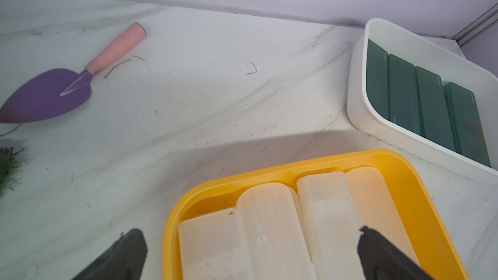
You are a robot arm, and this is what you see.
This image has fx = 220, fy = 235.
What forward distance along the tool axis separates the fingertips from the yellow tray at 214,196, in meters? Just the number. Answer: 0.124
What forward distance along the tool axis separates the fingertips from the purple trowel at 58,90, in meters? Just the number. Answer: 0.228
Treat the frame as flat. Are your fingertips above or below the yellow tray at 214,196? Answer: below
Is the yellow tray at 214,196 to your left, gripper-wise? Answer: yes
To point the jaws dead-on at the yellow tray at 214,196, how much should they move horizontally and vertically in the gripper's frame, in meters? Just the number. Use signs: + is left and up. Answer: 0.048, -0.100
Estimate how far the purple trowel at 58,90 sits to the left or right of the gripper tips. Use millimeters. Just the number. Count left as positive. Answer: 279
